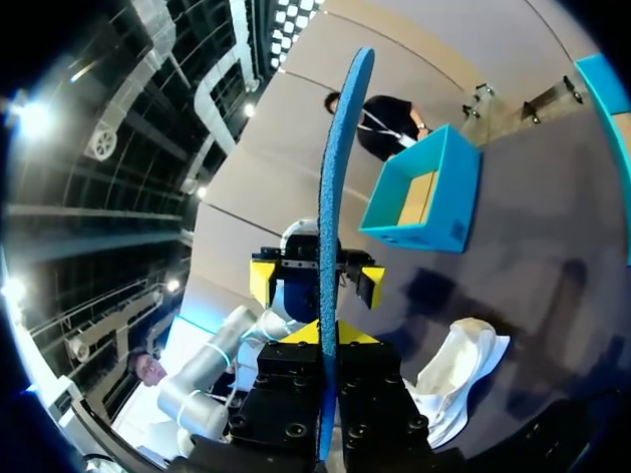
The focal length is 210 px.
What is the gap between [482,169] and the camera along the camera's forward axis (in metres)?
0.41

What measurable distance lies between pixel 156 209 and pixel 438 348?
628.6cm

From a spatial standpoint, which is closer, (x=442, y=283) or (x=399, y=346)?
(x=442, y=283)

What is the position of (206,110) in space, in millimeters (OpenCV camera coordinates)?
(-2830, -3198, 4152)

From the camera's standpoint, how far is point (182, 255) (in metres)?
5.54

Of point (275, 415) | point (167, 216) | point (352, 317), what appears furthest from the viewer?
point (167, 216)

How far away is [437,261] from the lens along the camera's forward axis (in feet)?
1.59

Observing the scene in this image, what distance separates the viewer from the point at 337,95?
1.31 m

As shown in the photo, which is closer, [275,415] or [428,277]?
[275,415]

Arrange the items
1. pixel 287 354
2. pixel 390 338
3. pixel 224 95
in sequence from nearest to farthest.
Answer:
pixel 287 354 < pixel 390 338 < pixel 224 95

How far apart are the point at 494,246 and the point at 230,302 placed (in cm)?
209.5

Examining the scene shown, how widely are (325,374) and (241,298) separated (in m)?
2.08

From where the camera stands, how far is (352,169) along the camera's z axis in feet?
6.11

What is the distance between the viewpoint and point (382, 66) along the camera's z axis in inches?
55.99

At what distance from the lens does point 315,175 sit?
186.9cm

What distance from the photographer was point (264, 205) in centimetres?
169.9

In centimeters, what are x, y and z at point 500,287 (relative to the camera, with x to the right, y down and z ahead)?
(34.4, 9.3, 27.5)

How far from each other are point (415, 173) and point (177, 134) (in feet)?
17.63

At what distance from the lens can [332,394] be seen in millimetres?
77

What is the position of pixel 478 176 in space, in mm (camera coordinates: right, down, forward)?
(425, -164, 421)

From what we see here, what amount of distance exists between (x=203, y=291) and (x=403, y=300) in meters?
1.93

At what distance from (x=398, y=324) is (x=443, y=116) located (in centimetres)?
210.4

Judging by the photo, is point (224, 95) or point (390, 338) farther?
point (224, 95)
